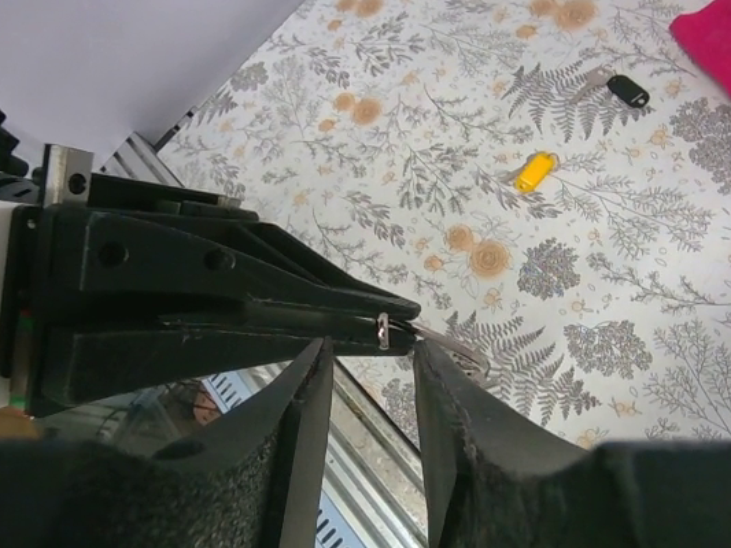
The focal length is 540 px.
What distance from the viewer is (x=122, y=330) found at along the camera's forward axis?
152 millimetres

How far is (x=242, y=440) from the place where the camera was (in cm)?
7.8

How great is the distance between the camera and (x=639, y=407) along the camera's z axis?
0.438 meters

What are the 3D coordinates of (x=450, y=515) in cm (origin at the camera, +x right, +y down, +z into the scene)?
(1.2, 3.4, 7.4)

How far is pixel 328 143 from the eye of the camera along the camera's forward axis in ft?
2.221

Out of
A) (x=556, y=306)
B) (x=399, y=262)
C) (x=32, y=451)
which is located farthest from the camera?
(x=399, y=262)

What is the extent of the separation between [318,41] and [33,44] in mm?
364

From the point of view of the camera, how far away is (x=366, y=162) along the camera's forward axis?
64.3 centimetres

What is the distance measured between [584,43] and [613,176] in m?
0.174

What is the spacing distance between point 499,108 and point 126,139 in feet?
1.888

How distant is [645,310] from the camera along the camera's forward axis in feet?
1.524

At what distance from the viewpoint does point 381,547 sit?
47.6 cm

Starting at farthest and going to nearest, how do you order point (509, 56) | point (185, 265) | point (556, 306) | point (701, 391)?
point (509, 56), point (556, 306), point (701, 391), point (185, 265)

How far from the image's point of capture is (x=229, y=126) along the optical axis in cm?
76.0

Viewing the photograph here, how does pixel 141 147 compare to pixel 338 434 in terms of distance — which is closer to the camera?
pixel 338 434

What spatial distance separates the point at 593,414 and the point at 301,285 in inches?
14.25

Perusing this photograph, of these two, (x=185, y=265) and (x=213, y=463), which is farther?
(x=185, y=265)

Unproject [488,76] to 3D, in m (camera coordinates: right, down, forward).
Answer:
(0.143, -0.230, 0.622)

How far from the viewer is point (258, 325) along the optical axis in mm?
179

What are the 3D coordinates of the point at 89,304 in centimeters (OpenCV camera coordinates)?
(-7.9, 0.9, 15.4)

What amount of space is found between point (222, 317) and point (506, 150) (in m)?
0.472

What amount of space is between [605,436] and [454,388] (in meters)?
0.401

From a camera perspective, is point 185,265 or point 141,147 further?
point 141,147
